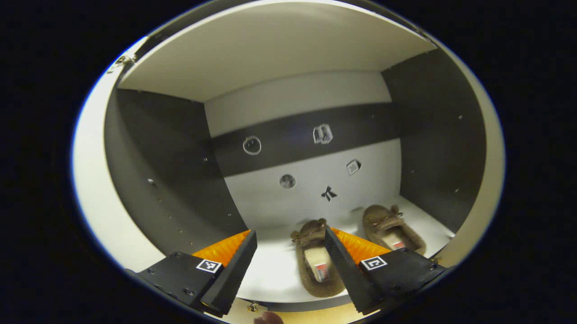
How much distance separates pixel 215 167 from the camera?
0.319 m

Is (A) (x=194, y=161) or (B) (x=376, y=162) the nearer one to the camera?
(A) (x=194, y=161)

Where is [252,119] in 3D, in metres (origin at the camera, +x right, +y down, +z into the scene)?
(-0.082, -0.111, 0.310)

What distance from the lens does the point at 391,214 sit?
0.220 m

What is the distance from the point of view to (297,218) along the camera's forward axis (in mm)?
366

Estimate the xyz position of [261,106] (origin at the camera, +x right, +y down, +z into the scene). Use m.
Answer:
(-0.062, -0.144, 0.304)

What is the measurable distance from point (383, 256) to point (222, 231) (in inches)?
12.09

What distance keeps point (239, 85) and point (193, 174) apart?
0.811 feet

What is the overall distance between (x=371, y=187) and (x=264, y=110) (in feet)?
1.170

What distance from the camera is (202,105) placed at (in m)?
0.298

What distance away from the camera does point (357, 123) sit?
0.313 m

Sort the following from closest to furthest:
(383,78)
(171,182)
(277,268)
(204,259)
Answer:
(204,259) < (171,182) < (277,268) < (383,78)

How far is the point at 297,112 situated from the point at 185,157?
0.850ft

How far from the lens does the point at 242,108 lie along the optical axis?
0.996ft

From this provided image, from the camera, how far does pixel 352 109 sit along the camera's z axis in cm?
30.6

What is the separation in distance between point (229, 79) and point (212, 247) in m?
0.321

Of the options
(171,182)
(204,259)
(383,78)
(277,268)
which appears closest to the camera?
(204,259)

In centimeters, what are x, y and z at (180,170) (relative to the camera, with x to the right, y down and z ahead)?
(-18.7, 1.7, 19.8)

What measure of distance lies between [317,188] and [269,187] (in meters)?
0.119

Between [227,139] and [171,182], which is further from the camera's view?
[227,139]

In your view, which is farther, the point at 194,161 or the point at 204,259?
the point at 194,161

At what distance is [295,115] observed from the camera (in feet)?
1.015

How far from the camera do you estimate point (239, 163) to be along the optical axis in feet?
1.086
